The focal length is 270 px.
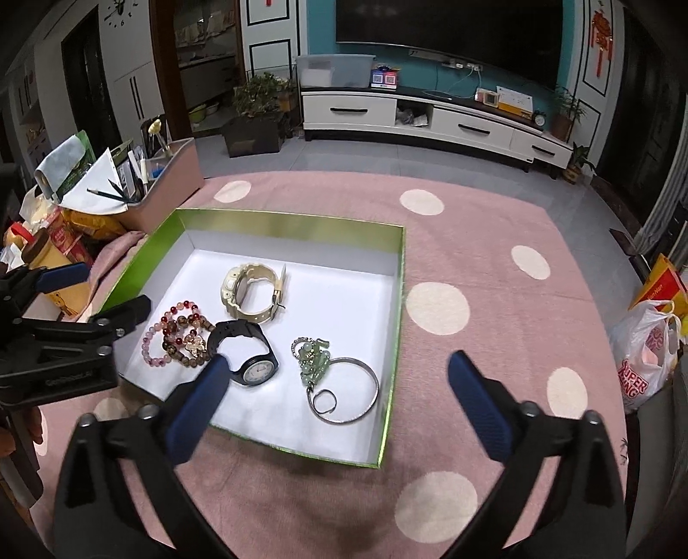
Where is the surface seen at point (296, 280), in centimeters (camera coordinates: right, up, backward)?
(-5.0, -0.1, -29.7)

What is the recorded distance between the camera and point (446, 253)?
32.6 centimetres

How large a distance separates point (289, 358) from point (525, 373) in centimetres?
24.4

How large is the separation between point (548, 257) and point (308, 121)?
166.8cm

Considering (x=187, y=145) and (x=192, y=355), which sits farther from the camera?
(x=187, y=145)

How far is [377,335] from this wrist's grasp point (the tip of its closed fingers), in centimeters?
12.9

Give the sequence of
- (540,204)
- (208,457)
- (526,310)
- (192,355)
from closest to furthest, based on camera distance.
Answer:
(208,457)
(192,355)
(526,310)
(540,204)

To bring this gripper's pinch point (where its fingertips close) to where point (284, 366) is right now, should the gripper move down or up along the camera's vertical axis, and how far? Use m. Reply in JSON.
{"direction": "down", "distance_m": 0.044}

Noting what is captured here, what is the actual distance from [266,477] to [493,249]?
386mm

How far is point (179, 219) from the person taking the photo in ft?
0.946

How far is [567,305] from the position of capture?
0.267 metres

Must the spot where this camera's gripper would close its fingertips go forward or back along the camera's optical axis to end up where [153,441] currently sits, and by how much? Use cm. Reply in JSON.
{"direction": "back", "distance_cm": 8.0}

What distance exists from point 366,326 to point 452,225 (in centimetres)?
21.8

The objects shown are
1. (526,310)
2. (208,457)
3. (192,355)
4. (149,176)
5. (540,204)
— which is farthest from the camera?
(540,204)

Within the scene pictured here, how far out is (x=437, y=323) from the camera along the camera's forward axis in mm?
261

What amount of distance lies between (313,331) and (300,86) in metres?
1.710

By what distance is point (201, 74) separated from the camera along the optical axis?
2086mm

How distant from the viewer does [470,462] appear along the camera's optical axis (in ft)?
0.547

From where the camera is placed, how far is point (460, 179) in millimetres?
1374

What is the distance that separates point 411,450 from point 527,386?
140mm

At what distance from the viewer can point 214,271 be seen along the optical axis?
305mm

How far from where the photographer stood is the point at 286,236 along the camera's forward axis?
0.927 feet

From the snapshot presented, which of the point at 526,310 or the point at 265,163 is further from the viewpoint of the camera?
the point at 265,163

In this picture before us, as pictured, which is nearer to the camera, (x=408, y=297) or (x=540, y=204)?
(x=408, y=297)

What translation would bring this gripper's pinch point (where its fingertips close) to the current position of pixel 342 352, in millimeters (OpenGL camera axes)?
(1, -32, -112)

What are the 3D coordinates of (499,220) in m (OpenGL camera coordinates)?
(0.268, 0.099, -0.380)

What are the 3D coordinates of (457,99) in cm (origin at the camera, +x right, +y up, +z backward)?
(79.5, 122.2, -136.0)
